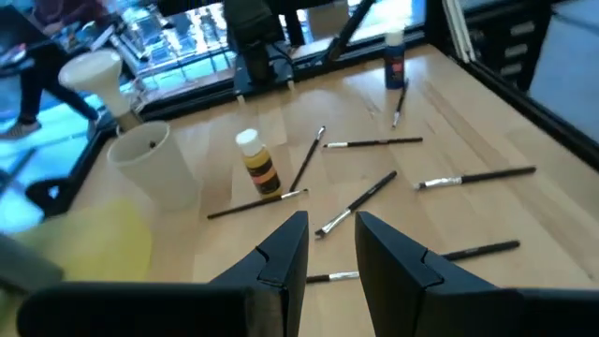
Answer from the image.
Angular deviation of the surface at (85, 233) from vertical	8 deg
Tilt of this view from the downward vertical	47 deg
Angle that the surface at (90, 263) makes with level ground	1 deg
